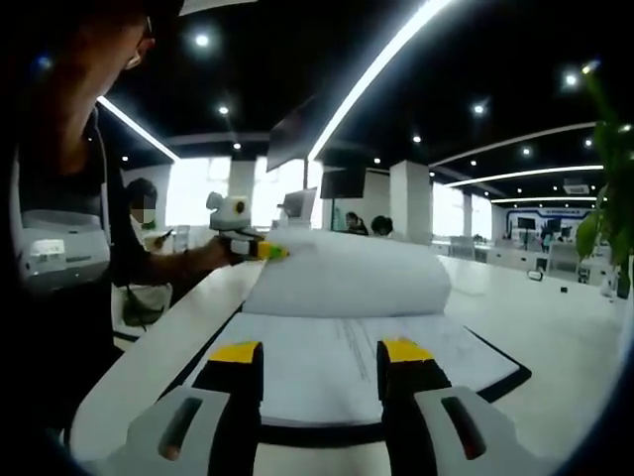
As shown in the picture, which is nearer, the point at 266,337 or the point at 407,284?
the point at 266,337

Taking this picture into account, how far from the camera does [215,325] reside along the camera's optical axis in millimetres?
228

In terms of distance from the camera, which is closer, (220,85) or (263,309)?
(263,309)

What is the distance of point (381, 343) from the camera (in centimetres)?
10.9

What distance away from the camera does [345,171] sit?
7.399 feet

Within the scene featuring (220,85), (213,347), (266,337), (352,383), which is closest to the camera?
(352,383)

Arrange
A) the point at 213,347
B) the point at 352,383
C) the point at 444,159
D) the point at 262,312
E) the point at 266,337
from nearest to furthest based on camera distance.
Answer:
the point at 352,383, the point at 213,347, the point at 266,337, the point at 262,312, the point at 444,159

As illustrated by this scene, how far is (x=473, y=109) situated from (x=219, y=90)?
392.2 cm

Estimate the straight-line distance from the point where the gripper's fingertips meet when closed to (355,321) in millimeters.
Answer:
151

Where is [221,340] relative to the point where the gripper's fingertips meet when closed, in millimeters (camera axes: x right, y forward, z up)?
(-116, 61, -47)

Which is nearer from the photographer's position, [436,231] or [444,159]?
[444,159]

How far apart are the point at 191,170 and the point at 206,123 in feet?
5.17

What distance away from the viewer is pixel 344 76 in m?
2.12

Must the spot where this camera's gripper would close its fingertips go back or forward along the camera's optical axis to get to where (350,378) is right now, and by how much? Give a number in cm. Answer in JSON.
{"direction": "forward", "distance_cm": 2.2}

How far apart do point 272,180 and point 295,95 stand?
2303mm

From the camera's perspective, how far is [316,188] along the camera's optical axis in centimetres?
112.4

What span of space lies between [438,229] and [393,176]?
1805mm

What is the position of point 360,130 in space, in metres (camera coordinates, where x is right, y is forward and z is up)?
(0.758, 3.545, 2.176)

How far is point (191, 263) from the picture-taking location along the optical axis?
394 millimetres

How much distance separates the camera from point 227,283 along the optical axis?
0.42 m

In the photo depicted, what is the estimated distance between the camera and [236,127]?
131.08 inches

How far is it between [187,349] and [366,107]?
142.83 inches

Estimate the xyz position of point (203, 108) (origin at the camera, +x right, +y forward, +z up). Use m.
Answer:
(-1.969, 2.586, 2.291)

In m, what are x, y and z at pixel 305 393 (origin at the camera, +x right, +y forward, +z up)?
(-0.011, 0.130, -0.112)

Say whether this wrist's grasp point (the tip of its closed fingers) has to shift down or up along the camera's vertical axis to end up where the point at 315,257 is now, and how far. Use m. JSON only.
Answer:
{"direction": "up", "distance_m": 0.035}

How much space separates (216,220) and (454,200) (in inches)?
244.20

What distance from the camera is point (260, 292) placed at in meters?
0.29
